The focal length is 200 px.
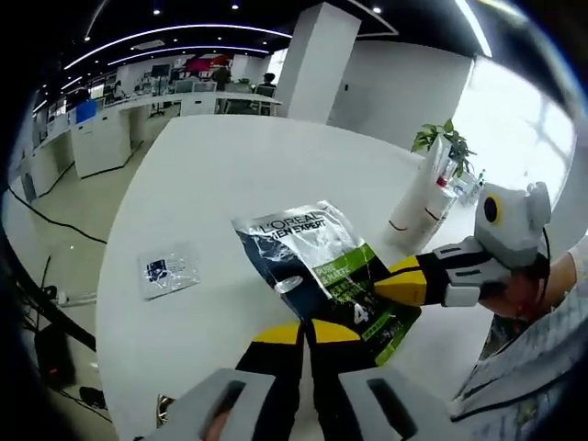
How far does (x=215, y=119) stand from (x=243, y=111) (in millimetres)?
2358

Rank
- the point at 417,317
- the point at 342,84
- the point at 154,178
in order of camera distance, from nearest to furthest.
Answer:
the point at 417,317
the point at 154,178
the point at 342,84

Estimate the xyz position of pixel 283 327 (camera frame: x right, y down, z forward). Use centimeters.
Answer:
(-1.1, 5.3, 9.8)

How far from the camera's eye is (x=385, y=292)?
0.148 m

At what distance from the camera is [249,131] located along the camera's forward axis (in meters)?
0.567

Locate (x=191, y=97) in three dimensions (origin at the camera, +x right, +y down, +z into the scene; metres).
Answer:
(-1.149, -1.386, 1.400)

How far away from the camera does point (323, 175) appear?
416 millimetres

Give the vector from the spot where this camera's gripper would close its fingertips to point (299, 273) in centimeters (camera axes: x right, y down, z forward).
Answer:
(0.1, -2.2, 0.7)

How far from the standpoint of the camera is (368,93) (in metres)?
2.301

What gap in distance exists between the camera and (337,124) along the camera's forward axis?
2.952 meters

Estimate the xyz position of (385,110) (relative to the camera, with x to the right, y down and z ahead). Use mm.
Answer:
(1176, -1723, 2185)

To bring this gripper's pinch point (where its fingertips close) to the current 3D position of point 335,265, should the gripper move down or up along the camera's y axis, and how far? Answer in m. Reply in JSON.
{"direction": "up", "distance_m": 0.024}

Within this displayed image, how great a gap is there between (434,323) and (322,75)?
9.342ft

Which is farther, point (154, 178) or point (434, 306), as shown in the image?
point (154, 178)

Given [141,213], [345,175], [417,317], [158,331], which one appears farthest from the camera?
[345,175]

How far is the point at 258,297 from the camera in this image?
174 millimetres

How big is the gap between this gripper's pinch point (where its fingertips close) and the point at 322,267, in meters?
0.034

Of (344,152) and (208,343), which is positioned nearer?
(208,343)

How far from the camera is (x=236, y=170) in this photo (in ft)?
1.131

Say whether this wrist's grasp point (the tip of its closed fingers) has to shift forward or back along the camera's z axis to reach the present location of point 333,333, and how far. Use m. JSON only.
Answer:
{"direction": "back", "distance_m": 0.035}

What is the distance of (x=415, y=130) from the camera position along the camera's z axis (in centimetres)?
191.7

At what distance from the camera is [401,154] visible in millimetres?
1045

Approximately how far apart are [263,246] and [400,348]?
0.175 m

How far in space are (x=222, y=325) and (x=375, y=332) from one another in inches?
4.91

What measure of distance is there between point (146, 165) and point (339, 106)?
11.096 ft

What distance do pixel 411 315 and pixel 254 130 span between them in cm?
68.6
